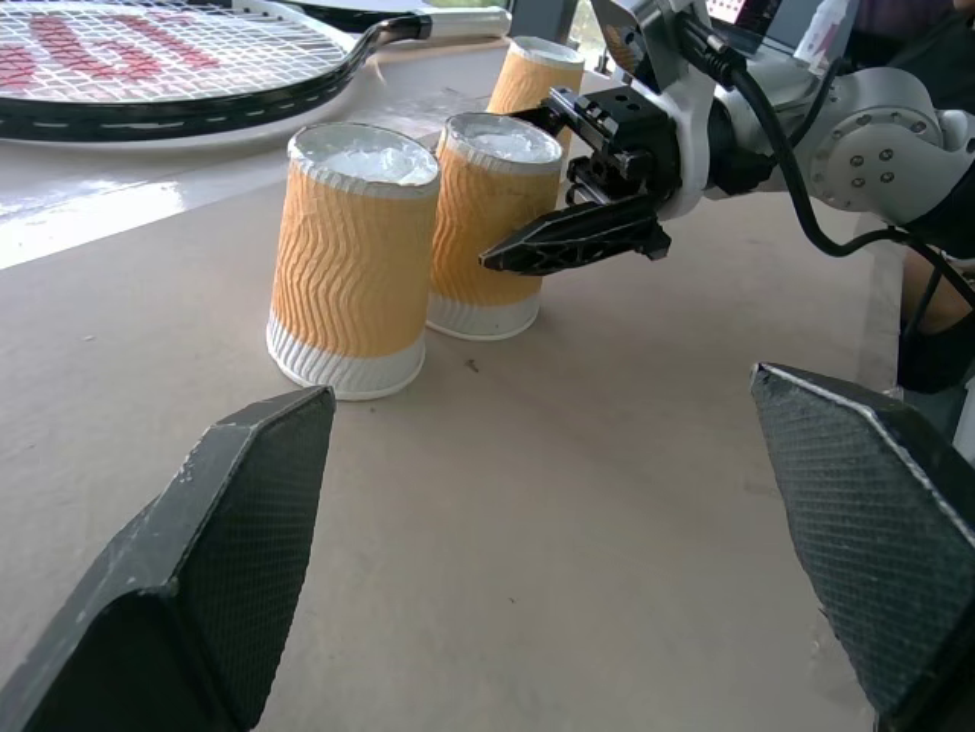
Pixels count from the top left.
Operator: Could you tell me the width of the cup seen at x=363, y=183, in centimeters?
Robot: 5.7 cm
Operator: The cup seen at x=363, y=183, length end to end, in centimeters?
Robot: 10.3 cm
